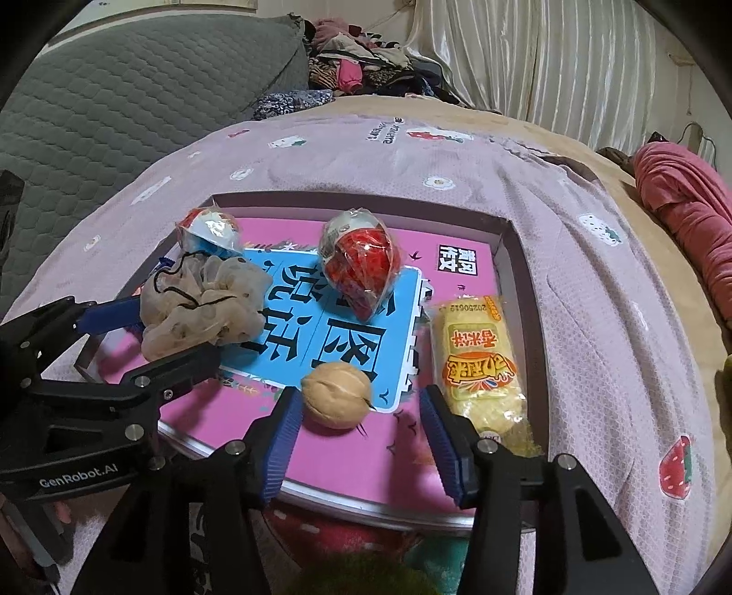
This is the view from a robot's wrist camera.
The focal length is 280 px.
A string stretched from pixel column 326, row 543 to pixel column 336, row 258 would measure 15.6 cm.
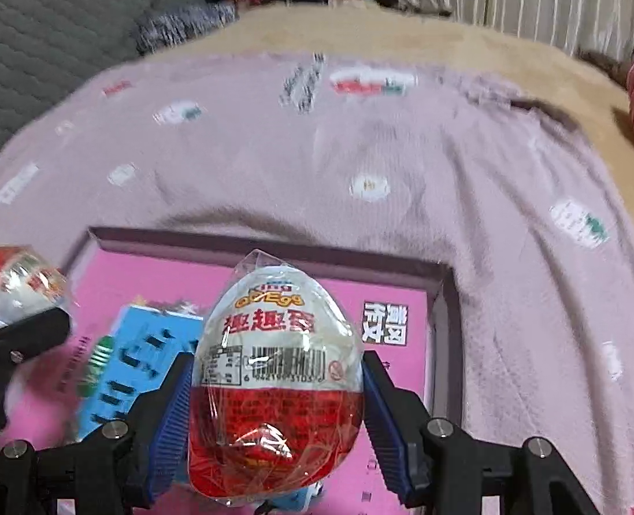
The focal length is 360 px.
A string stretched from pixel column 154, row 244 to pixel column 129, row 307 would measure 5.8 cm.
